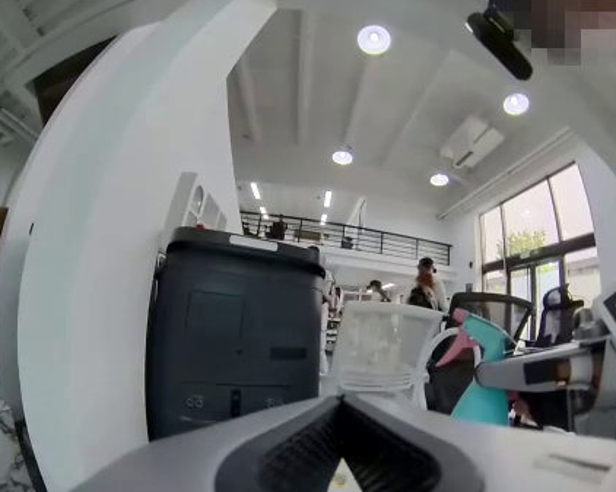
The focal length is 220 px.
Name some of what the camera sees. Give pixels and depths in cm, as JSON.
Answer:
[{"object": "bottle", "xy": [482, 405], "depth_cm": 13.6}]

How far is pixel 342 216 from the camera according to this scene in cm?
666.4

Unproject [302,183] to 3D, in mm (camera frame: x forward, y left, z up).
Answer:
(6167, 155, 1743)

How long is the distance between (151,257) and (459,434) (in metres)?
0.645

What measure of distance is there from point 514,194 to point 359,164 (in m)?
4.265

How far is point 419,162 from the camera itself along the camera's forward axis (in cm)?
576.6

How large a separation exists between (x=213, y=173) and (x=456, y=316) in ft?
8.892

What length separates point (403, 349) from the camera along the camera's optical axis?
0.789 m

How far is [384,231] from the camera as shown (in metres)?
6.411

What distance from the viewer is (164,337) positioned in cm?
52.7

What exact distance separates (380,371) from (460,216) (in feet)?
23.514

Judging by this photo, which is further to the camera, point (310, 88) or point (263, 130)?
point (263, 130)

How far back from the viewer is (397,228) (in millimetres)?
6403

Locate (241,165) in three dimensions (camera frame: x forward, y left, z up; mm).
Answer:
(6056, 1829, 2233)

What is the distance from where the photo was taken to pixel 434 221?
6.525m

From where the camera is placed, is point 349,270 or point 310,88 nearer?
point 310,88

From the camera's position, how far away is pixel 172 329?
1.755ft

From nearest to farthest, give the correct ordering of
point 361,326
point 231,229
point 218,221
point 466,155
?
1. point 361,326
2. point 218,221
3. point 231,229
4. point 466,155
